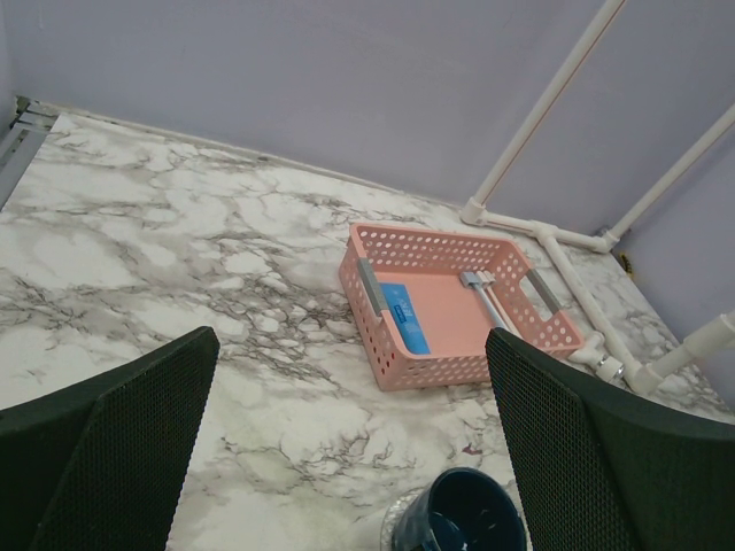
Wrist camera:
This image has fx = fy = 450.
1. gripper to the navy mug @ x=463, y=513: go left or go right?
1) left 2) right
2)
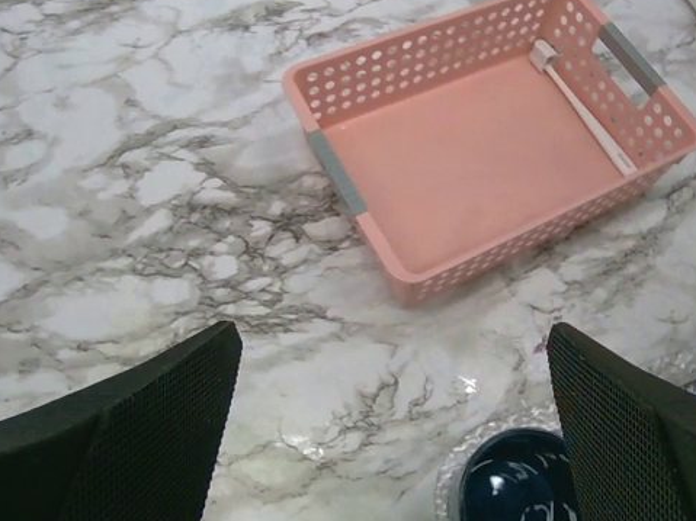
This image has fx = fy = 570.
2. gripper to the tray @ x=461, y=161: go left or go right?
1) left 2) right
2)
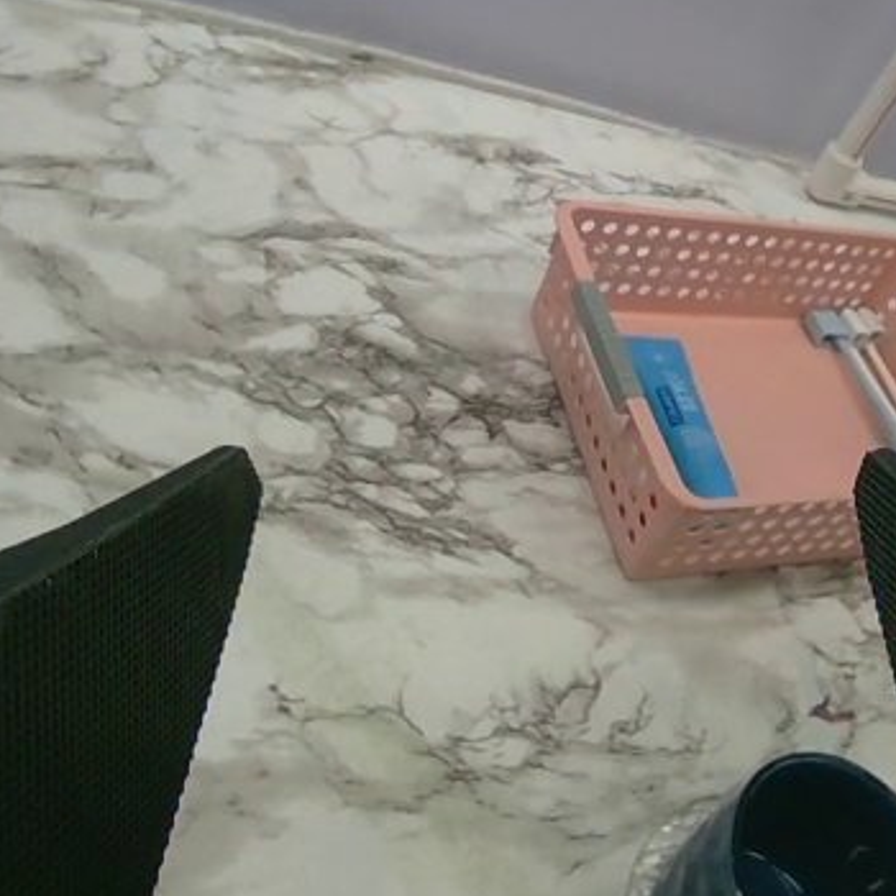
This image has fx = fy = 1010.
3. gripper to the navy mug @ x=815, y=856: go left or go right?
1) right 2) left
1)
